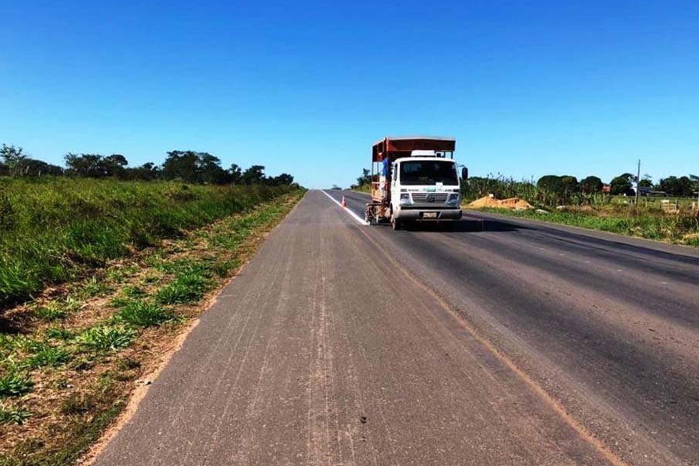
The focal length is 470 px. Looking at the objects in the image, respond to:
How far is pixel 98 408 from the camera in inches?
137

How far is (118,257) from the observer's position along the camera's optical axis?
373 inches

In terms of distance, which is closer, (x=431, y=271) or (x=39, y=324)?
(x=39, y=324)

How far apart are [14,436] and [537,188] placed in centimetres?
4101

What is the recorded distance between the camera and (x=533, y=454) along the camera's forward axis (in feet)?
9.40

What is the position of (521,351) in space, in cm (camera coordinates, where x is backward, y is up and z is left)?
(-468, -116, -170)

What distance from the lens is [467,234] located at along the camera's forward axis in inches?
629

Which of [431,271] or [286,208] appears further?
[286,208]

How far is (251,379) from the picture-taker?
4.01m

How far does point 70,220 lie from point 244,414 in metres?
10.5

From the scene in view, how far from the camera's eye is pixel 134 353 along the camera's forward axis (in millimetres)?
4674

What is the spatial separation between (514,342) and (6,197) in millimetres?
15063

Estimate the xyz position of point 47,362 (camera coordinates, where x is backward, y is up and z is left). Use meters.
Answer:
(-4.34, -1.19, 2.78)

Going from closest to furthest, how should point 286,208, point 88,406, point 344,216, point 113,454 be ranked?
point 113,454 → point 88,406 → point 344,216 → point 286,208

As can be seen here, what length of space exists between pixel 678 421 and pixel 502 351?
1567 millimetres

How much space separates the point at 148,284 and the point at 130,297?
0.91m

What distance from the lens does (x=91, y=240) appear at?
9611mm

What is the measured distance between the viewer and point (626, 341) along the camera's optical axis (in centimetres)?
499

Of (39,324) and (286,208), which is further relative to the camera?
(286,208)

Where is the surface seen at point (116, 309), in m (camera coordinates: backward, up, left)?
(-6.24, -1.01, 3.08)

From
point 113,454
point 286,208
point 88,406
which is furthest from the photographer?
point 286,208

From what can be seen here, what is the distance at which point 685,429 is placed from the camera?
3184 mm

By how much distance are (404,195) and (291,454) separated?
13839mm
